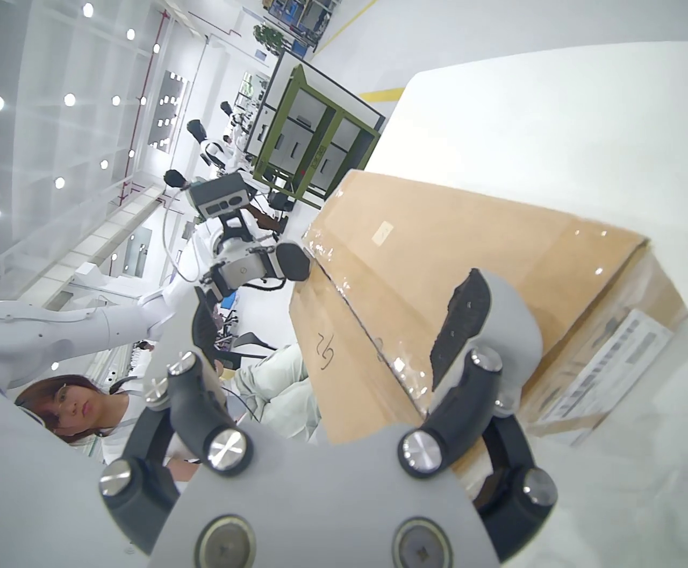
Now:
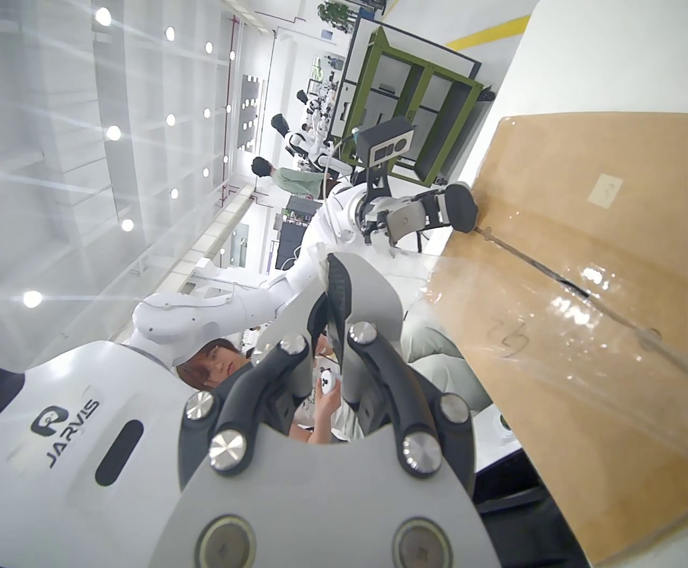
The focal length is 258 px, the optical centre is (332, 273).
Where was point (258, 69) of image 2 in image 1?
[184, 68]
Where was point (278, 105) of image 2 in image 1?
[201, 109]
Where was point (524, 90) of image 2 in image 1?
[391, 151]
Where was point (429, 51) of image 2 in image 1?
[341, 97]
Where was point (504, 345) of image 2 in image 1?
[323, 358]
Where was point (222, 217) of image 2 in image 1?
[118, 217]
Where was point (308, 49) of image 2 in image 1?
[240, 64]
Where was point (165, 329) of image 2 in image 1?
[3, 346]
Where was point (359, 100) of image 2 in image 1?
[275, 126]
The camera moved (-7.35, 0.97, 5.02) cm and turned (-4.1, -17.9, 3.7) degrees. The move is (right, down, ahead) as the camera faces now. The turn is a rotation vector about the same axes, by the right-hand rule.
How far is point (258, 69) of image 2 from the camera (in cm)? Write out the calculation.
Same point in image 1: (184, 68)
Lens distortion: too large to triangulate
Estimated depth ≈ 544.6 cm
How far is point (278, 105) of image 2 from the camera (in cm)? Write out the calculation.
Same point in image 1: (201, 109)
Lens distortion: small
Without the rotation = (201, 109) rotated by (4.1, 17.9, -3.7) degrees = (278, 107)
Parallax in y = 107 − 105 = 2 px, too small to triangulate
Estimated depth ≈ 557.0 cm
